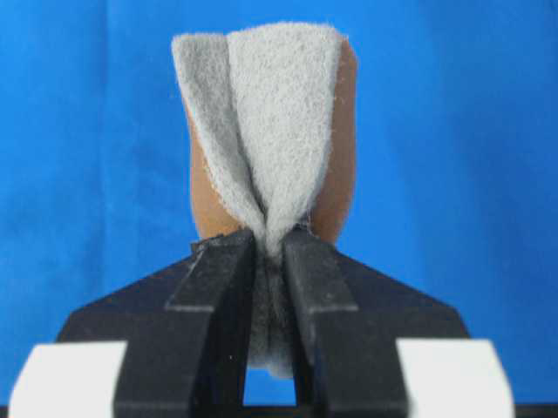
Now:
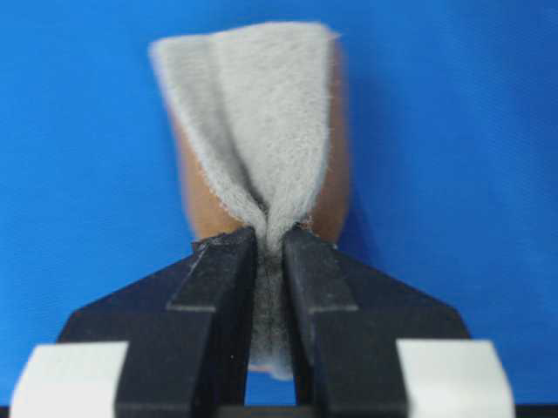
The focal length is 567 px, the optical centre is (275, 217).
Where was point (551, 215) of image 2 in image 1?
out of view
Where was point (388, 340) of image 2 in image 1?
on the gripper
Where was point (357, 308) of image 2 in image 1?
on the gripper
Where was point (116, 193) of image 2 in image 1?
hidden
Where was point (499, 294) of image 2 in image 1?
out of view
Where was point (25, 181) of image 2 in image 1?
hidden
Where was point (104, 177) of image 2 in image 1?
hidden
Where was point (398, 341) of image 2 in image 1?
on the gripper
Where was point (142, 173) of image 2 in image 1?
hidden
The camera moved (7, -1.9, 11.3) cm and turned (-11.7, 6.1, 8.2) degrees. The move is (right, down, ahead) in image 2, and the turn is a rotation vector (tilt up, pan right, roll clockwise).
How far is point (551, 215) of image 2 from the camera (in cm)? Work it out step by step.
Same point in image 1: out of view, so can't triangulate
Estimated depth ≈ 19.0 cm
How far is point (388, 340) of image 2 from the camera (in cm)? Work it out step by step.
Same point in image 1: it moves with the camera, so can't triangulate
Estimated depth ≈ 7.8 cm
